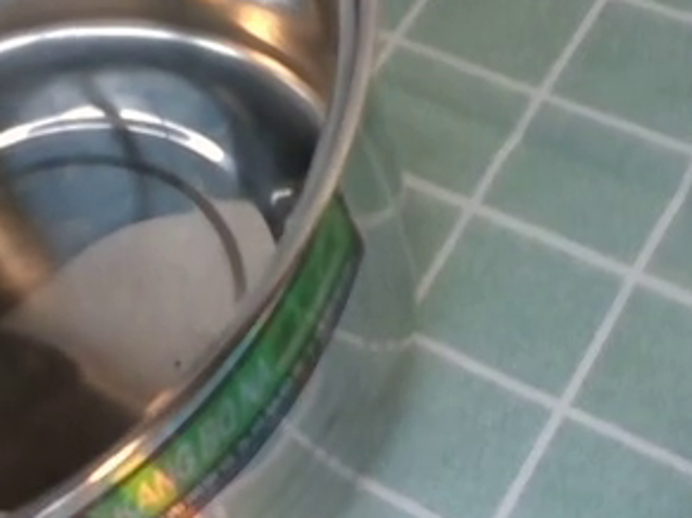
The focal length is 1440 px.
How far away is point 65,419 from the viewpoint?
38.5 centimetres

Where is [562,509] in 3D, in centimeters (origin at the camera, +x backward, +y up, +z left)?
(-35.0, -6.1, -5.3)

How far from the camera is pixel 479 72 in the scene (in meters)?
0.412

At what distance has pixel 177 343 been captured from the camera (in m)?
0.388

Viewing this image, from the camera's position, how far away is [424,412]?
0.369 metres

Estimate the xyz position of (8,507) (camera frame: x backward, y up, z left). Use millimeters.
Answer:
(-377, -64, 87)

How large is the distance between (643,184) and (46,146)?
0.554 feet

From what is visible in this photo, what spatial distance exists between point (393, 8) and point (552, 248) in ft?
0.313

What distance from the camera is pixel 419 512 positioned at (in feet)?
1.169

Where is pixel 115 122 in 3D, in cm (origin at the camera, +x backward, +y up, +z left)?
(-41.4, 3.9, 6.6)

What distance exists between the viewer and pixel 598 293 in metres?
0.374

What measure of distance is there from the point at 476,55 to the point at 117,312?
126mm

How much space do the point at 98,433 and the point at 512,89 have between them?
14.9 cm

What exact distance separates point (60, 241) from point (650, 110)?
0.168 m

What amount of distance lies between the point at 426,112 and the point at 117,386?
115 millimetres

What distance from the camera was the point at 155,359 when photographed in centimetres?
38.7

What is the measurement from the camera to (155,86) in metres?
0.412

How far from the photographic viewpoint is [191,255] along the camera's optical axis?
0.397 m
